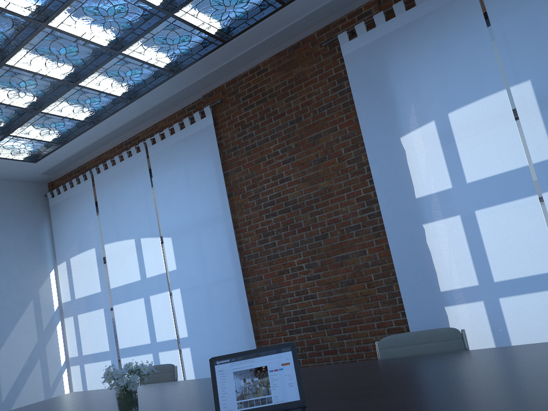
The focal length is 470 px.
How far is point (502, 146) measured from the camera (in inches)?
156

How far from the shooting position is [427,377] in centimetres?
213

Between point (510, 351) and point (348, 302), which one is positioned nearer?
point (510, 351)

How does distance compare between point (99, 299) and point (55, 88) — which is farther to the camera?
point (99, 299)

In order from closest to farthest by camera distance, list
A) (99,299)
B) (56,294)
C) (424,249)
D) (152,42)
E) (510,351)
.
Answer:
(510,351)
(424,249)
(152,42)
(99,299)
(56,294)

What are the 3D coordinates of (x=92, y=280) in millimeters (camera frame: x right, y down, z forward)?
(-2752, 844, 7183)

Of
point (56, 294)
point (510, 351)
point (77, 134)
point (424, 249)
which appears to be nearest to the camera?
point (510, 351)

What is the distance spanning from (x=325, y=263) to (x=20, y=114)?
13.1 ft

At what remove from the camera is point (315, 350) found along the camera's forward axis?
198 inches

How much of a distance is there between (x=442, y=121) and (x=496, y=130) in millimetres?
465

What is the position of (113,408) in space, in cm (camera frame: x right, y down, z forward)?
(-105, 121, 311)

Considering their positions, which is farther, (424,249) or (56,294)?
(56,294)

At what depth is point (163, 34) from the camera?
4.63 m

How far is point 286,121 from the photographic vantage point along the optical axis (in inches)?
209

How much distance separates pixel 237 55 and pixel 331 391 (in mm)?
4077

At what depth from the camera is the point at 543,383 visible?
166cm

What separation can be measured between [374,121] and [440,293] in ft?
5.69

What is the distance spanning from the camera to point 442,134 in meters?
4.24

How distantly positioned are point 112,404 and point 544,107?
3963 mm

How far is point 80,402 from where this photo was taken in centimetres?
378

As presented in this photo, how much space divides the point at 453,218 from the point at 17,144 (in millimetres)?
5601

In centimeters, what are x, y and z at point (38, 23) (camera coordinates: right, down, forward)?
(-204, -174, 410)

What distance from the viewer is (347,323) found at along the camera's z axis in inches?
190
